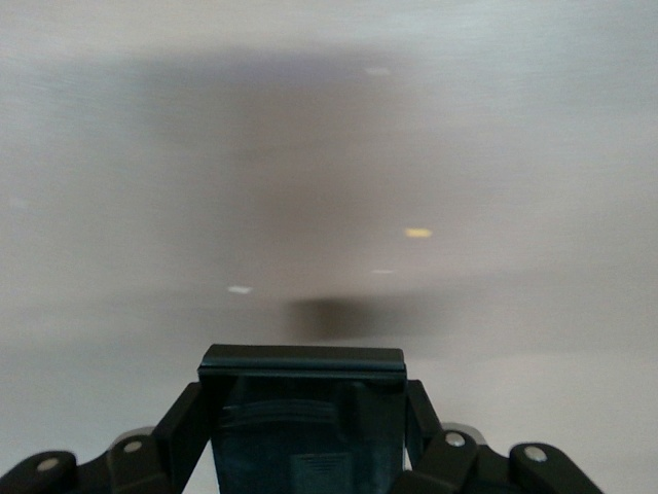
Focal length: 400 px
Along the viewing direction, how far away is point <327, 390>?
5 in
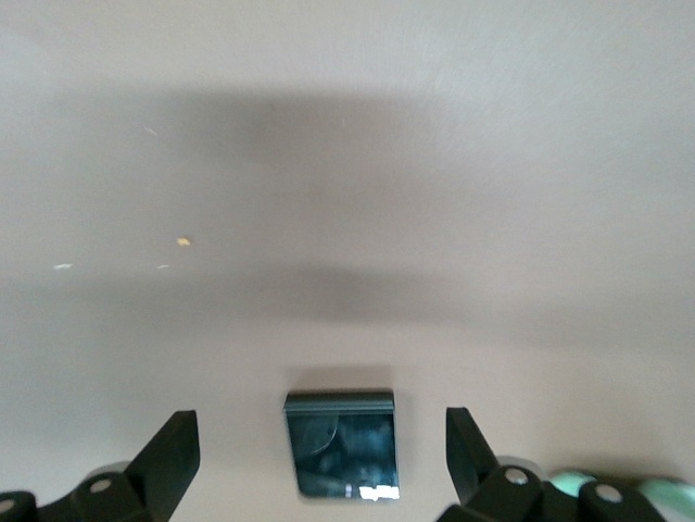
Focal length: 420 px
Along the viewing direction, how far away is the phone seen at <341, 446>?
11 in
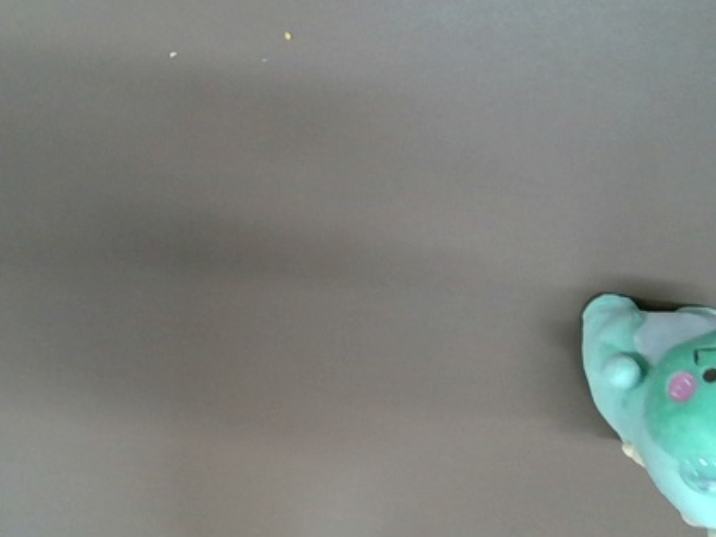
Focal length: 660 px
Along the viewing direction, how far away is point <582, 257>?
19 in
